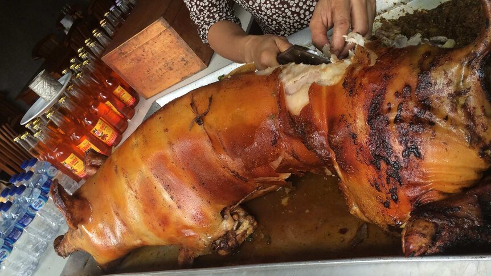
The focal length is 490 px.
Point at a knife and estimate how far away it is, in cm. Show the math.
Location: (301, 56)
Edge pixels: (278, 54), (330, 60)
Apparent size = √((330 - 278)² + (60 - 54)²) = 52 px
Actual size ≈ 11.0 cm
Distance from the camera = focal length × actual size / apparent size = 490 × 11.0 / 52 = 103.7 cm
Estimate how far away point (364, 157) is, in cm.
89.7
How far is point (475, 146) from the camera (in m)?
0.810
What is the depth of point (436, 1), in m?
1.243
